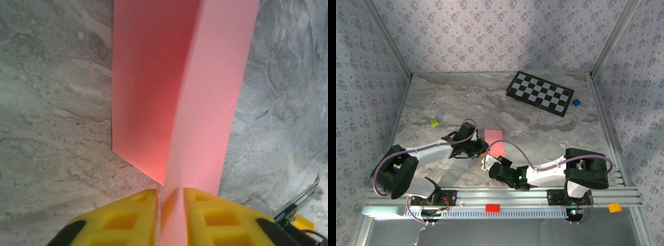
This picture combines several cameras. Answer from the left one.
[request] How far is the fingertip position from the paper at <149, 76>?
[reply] 2.2 inches.
